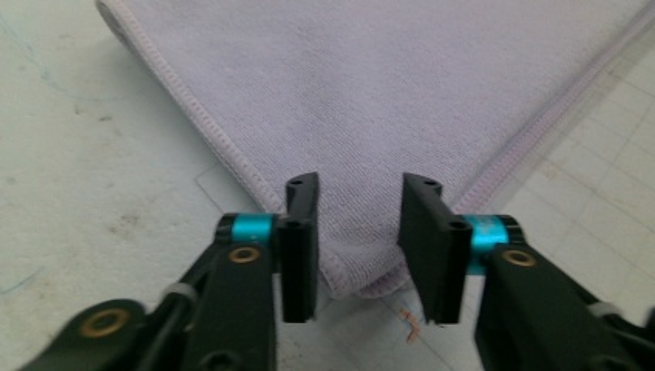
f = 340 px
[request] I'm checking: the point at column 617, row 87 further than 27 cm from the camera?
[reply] No
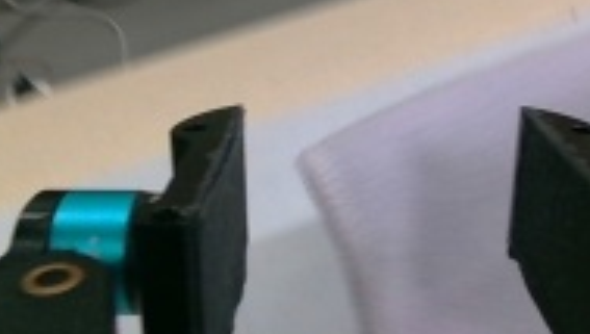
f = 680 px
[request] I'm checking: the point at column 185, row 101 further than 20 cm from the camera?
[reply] Yes
